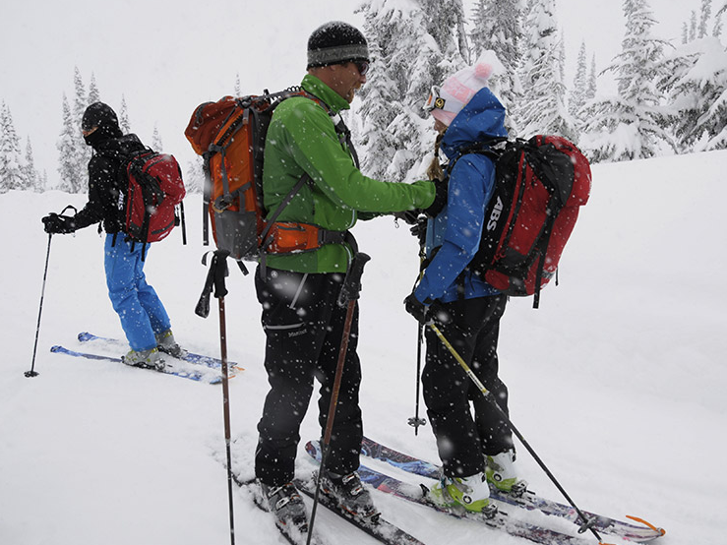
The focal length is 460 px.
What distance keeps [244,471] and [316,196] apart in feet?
7.38

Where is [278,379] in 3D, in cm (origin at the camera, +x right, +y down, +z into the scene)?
(-58, 73, 322)

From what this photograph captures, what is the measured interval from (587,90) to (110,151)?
2260 inches

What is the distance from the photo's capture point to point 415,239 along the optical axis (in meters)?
10.1

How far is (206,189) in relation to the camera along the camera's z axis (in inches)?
128

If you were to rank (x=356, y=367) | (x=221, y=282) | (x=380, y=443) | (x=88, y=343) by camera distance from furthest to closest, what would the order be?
1. (x=88, y=343)
2. (x=380, y=443)
3. (x=356, y=367)
4. (x=221, y=282)

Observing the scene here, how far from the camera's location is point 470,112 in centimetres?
317

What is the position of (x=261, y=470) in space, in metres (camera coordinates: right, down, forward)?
(-0.71, 1.39, 3.29)

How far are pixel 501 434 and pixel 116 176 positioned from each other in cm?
493

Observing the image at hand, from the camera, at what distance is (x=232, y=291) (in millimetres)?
10081

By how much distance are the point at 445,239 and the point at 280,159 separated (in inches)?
46.6

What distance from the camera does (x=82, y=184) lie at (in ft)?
147

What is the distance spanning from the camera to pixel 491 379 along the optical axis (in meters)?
3.68

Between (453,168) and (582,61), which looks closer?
(453,168)

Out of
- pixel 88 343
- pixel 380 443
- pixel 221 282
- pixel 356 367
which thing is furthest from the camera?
pixel 88 343

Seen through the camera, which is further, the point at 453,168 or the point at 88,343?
the point at 88,343

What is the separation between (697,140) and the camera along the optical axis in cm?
1461

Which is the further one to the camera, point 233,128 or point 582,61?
point 582,61

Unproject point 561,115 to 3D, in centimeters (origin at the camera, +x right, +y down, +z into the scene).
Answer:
(952, -755, 2186)

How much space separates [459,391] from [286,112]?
7.28 feet

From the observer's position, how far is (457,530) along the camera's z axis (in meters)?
3.26

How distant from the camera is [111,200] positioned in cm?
546

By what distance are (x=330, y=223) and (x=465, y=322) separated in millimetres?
1206
